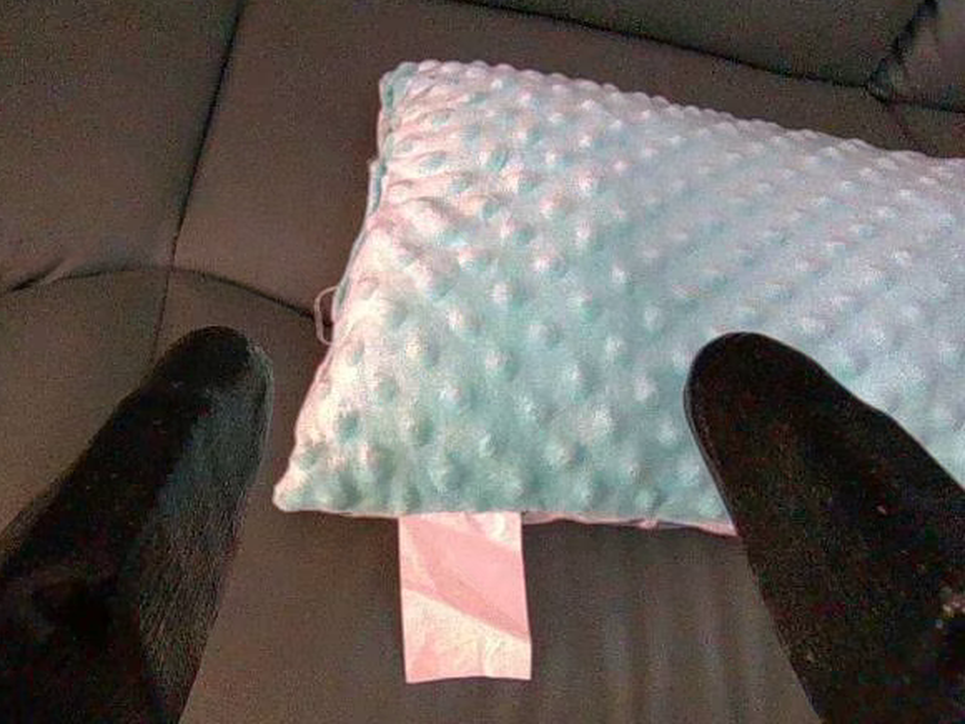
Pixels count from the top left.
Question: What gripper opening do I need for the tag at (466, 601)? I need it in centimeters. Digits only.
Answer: 4.6

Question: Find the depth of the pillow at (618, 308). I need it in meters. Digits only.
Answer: 0.248

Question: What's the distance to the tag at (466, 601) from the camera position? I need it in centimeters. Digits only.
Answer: 24.0

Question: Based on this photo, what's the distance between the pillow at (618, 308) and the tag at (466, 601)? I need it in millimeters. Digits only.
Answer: 120

